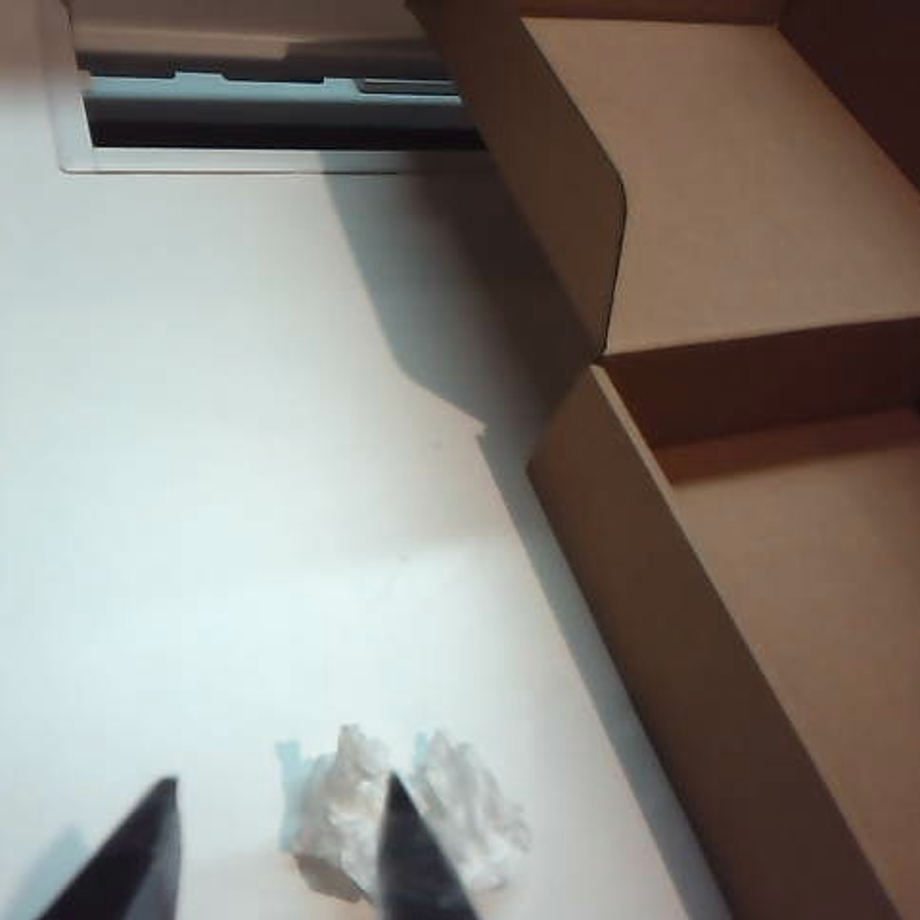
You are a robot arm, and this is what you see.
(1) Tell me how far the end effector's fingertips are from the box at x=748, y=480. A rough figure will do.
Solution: About 29cm.
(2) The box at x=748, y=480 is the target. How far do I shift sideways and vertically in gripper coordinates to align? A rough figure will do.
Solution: Right by 15cm; down by 9cm.
